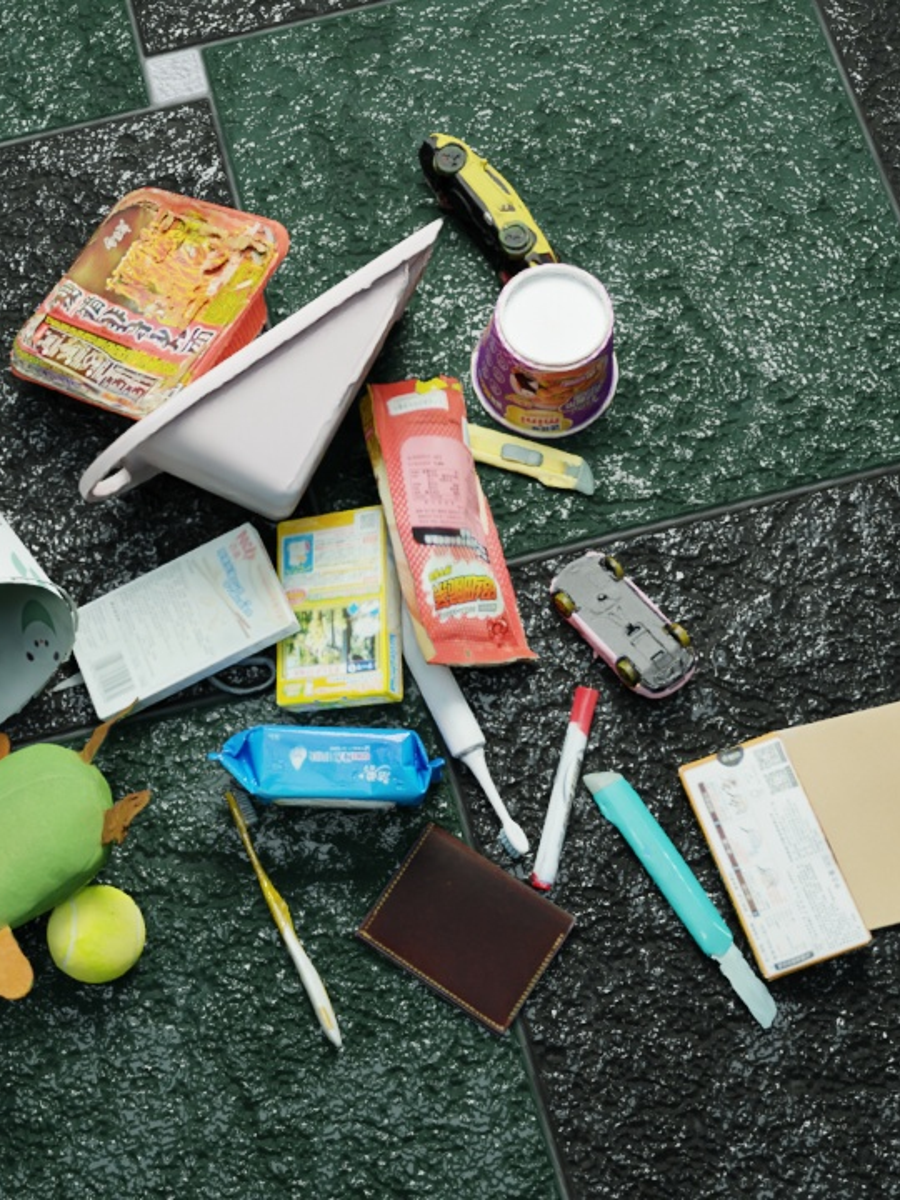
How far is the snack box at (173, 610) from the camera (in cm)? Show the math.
Edges: (80, 673), (278, 577)
Real size parallel to the image plane ≈ 15.7 cm
Apparent size = √((278 - 80)² + (673 - 577)²) = 220 px
Focal length ≈ 1530 px
Depth = focal length · real size / apparent size = 1530 · 15.7 / 220 = 109.2 cm
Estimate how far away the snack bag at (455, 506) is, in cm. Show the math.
Edges: (404, 380), (482, 666)
Real size parallel to the image plane ≈ 21.0 cm
Apparent size = √((482 - 404)² + (666 - 380)²) = 296 px
Depth = focal length · real size / apparent size = 1530 · 21.0 / 296 = 108.5 cm
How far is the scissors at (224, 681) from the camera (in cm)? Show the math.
Edges: (48, 691), (276, 670)
Real size parallel to the image plane ≈ 16.8 cm
Apparent size = √((276 - 48)² + (691 - 670)²) = 229 px
Depth = focal length · real size / apparent size = 1530 · 16.8 / 229 = 112.2 cm
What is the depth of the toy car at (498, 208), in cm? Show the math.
Edges: (431, 134), (537, 265)
Real size parallel to the image plane ≈ 13.0 cm
Apparent size = √((537 - 431)² + (265 - 134)²) = 169 px
Depth = focal length · real size / apparent size = 1530 · 13.0 / 169 = 117.7 cm
